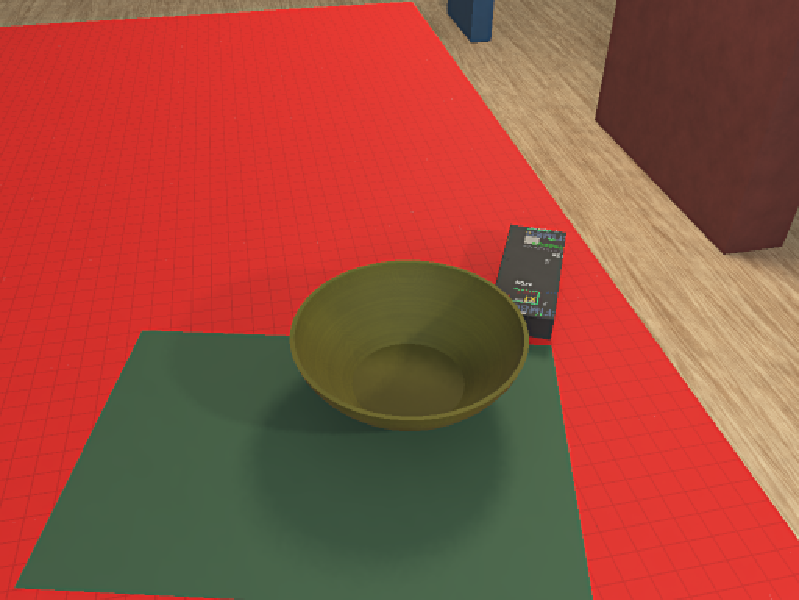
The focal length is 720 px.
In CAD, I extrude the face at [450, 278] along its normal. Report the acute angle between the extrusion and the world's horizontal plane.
23 degrees
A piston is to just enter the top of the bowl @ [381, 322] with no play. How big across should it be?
19.8 centimetres
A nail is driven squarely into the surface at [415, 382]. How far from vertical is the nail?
0 degrees
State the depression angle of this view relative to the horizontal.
39 degrees
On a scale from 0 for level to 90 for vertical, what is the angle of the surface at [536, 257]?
0 degrees
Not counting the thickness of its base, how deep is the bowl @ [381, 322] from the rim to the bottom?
6.4 centimetres
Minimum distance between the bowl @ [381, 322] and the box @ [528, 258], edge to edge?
2.5 centimetres
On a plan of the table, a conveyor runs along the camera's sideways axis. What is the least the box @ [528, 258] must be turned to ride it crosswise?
14 degrees
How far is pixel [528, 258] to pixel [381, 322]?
18.5 centimetres
